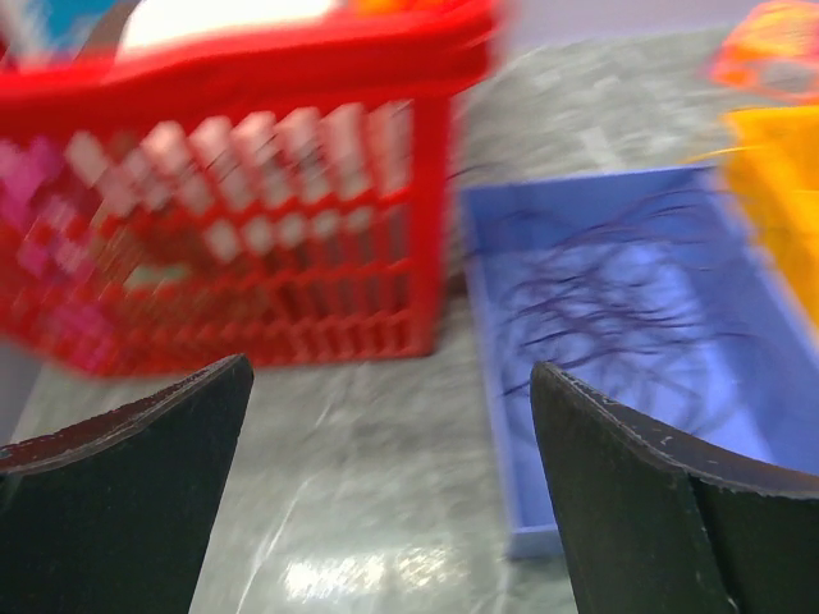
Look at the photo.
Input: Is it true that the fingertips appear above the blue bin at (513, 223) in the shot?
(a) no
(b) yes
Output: (a) no
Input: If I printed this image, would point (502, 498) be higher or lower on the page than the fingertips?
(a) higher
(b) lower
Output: (b) lower
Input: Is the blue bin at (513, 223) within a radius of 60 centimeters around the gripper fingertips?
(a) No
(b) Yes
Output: (b) Yes
